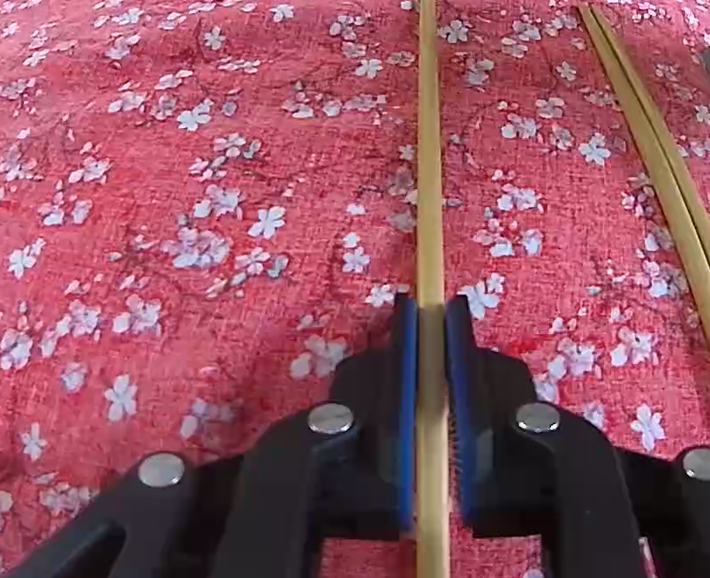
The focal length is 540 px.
Could you estimate how far the red floral tablecloth at [75, 181] is from the camera? Give it in centimetres.
14.6 cm
Distance from camera to the surface at [631, 482]: does it exceed 14 cm? Yes or no?
No
Locate a bamboo chopstick with one point.
[428, 137]
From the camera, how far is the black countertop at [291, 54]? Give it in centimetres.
Not in this picture
